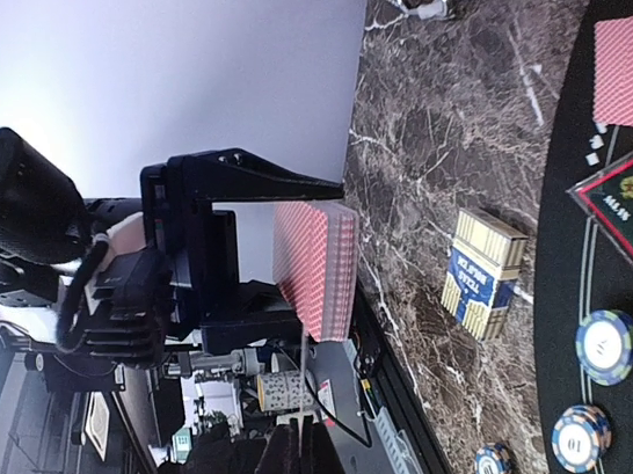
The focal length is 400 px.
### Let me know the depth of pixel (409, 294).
17.5 inches

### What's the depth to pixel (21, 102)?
18.9 inches

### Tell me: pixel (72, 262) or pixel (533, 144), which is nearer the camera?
pixel (72, 262)

